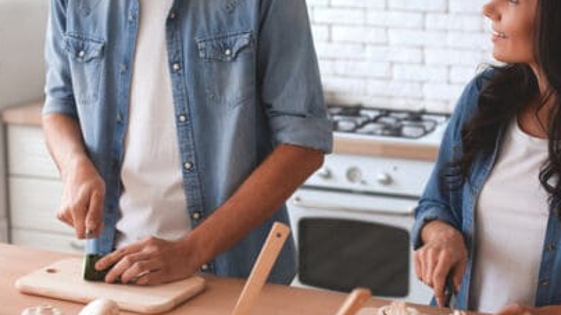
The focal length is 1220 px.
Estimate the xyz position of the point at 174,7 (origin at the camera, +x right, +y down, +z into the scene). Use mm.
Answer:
(-221, -312, 2529)

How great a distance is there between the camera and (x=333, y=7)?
15.1 feet

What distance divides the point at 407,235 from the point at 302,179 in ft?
5.06

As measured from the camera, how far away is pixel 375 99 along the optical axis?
4.62 m

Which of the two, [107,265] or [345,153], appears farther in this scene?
[345,153]

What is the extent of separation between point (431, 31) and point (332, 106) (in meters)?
0.48

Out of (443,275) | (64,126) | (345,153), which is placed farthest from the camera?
(345,153)

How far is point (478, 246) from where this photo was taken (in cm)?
240

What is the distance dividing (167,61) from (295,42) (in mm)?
272

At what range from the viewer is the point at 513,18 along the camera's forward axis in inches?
89.6

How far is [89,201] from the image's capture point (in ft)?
7.82

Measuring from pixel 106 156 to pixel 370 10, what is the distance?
213 centimetres

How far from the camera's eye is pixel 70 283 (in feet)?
7.71

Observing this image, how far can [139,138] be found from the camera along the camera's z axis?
2569 mm

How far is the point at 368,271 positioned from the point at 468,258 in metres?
1.74

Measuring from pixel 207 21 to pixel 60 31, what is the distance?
0.38 meters

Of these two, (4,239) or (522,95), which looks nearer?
(522,95)

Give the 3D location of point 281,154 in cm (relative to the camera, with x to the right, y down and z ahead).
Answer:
(0, -1, 250)

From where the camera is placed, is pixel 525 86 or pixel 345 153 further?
pixel 345 153

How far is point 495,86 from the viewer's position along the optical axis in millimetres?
2421

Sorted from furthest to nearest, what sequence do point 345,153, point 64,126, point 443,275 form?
point 345,153, point 64,126, point 443,275

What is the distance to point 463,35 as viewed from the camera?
443cm

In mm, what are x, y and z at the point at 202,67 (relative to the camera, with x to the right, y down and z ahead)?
(-163, -187, 2525)
